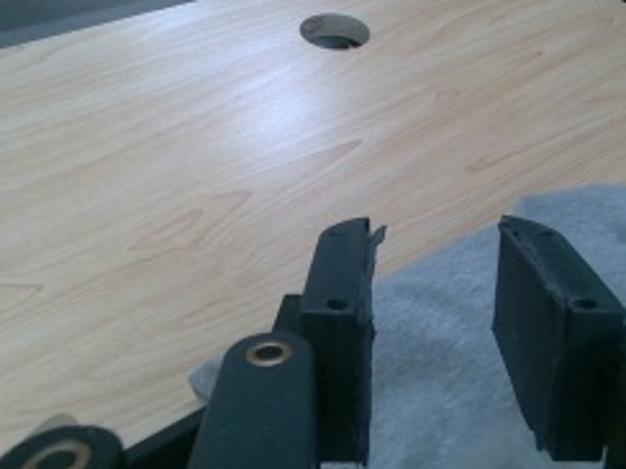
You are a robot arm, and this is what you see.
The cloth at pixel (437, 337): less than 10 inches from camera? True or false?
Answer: True.
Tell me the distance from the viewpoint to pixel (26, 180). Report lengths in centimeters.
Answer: Its depth is about 28.6 centimeters.
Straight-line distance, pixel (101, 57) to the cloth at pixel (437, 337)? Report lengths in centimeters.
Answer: I'd say 27.1 centimeters.
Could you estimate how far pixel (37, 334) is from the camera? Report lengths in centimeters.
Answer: I'd estimate 23.0 centimeters.
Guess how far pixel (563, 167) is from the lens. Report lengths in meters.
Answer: Approximately 0.303 meters.
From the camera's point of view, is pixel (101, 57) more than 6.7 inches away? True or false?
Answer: True.
